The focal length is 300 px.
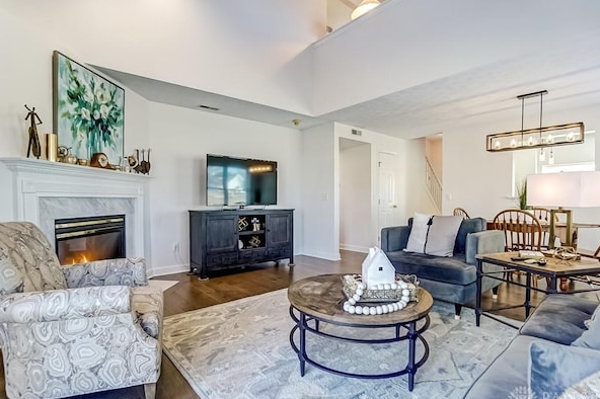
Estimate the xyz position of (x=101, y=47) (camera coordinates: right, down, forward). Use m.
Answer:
(-1.98, -1.52, 2.98)

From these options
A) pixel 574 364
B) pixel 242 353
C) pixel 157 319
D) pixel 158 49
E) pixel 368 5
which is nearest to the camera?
pixel 574 364

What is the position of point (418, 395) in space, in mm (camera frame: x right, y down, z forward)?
(632, 1052, 1640)

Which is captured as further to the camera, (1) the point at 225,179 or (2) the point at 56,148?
(1) the point at 225,179

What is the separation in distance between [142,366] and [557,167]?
6557 mm

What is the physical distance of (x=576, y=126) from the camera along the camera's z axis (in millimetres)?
3650

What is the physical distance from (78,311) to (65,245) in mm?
1998

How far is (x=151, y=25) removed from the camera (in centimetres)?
328

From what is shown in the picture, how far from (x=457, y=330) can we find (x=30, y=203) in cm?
357

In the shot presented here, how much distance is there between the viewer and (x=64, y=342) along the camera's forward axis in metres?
1.38

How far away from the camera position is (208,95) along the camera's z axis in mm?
3929

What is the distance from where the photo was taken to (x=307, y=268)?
472 cm

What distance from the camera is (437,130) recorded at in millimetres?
6116

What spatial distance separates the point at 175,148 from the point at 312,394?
373 cm

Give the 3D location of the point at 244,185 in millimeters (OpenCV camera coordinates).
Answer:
(-871, -216, 4737)

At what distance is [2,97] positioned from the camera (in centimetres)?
220

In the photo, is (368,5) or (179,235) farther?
(368,5)

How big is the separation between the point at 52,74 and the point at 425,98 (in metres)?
4.21

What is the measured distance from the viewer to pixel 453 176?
6064mm

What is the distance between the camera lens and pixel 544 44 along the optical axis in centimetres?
280

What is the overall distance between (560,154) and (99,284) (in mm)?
6719

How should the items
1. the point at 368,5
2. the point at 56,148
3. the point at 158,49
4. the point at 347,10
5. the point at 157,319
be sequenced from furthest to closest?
the point at 347,10, the point at 368,5, the point at 158,49, the point at 56,148, the point at 157,319

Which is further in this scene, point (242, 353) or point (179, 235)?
point (179, 235)
